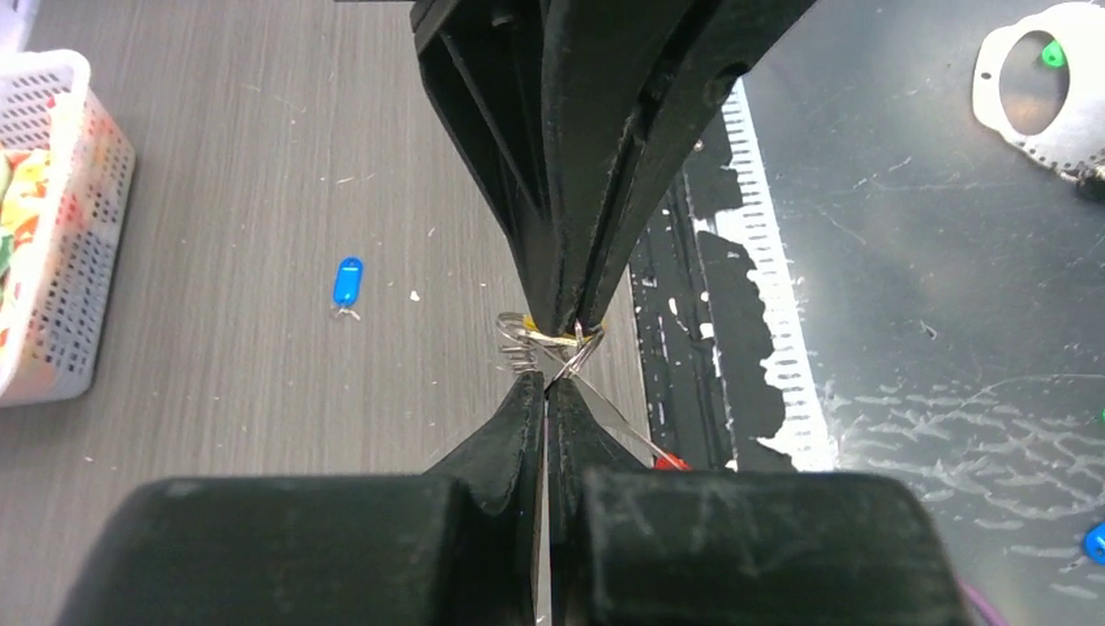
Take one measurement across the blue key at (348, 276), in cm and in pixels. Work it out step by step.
Physical span ≈ 5.0 cm
Opposite edges: (342, 308), (352, 257)
Apparent span = √((352 − 342)² + (308 − 257)²) = 52 px
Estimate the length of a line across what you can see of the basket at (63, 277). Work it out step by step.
Physical span ≈ 32.1 cm
Opposite edges: (67, 51), (67, 398)
Apparent span = 398 − 51 = 347 px
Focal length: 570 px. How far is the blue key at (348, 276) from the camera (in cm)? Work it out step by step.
Depth = focal length × physical span / apparent span = 570 × 5.0 / 52 = 54.8 cm
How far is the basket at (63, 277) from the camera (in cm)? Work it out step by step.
Depth = focal length × physical span / apparent span = 570 × 32.1 / 347 = 52.7 cm
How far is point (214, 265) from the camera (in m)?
0.55
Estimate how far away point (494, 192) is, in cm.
14.6
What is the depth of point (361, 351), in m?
0.49
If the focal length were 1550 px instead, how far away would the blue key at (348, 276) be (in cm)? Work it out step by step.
Depth = focal length × physical span / apparent span = 1550 × 5.0 / 52 = 149.0 cm
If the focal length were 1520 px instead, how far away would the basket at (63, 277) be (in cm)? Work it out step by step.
Depth = focal length × physical span / apparent span = 1520 × 32.1 / 347 = 140.6 cm
